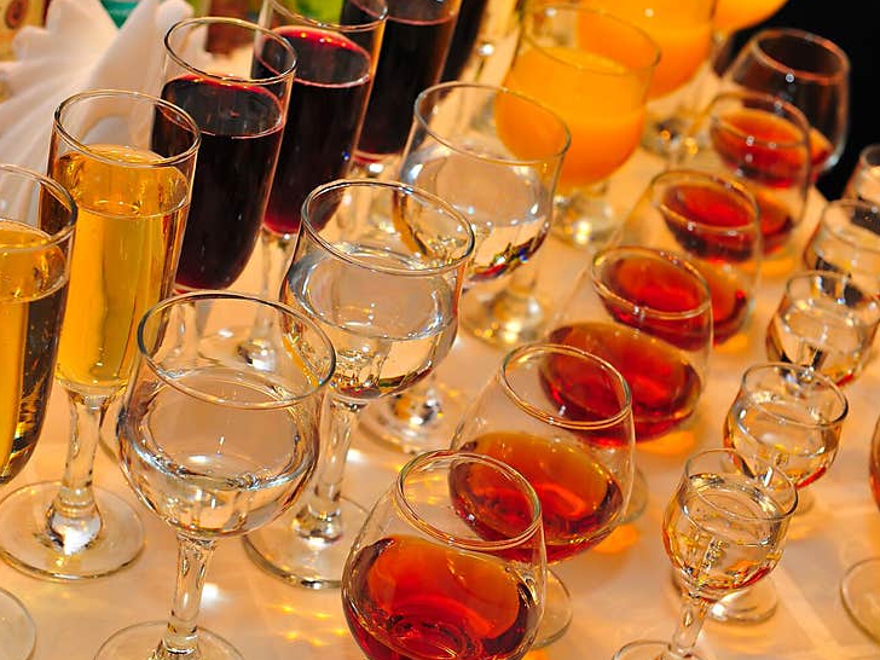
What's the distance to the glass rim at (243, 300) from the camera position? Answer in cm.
74.3
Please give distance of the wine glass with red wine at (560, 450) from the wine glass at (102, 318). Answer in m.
0.176
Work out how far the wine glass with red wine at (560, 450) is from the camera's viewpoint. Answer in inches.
32.7
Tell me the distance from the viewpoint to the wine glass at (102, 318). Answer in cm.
77.6
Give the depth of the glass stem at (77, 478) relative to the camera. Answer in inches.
33.1
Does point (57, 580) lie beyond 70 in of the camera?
nope
